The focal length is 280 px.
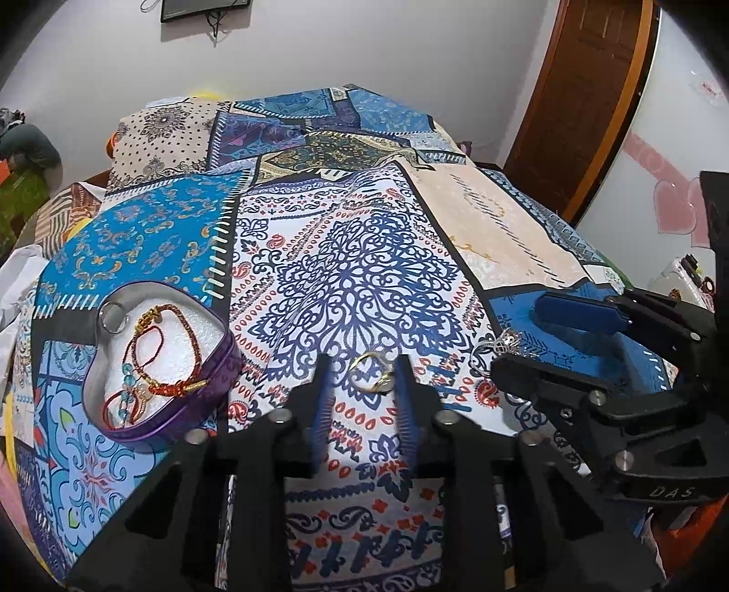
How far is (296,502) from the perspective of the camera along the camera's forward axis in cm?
7.6

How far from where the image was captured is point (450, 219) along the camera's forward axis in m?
0.215

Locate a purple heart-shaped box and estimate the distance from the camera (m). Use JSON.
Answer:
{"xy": [157, 364], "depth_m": 0.116}

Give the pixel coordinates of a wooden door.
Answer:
(587, 91)

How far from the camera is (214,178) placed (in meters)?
0.318

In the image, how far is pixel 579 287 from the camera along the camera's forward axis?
0.612 ft

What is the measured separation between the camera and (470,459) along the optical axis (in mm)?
61

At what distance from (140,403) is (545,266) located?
0.311m

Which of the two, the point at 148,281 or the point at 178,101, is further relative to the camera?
the point at 178,101

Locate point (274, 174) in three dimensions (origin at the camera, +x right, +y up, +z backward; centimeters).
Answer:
(-11.7, 15.3, -32.5)

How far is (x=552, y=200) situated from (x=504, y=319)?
1898 millimetres

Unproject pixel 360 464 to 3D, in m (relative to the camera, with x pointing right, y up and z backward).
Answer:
(-0.002, -0.064, -0.091)

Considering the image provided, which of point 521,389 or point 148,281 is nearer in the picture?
point 521,389

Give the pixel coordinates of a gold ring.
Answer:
[373,374]

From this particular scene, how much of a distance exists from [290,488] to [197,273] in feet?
0.555

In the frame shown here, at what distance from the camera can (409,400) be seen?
0.091m

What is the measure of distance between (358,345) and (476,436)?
7.0cm

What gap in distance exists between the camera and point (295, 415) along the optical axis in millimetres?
76

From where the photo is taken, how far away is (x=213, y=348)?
12.2 cm

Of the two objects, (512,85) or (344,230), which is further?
(512,85)
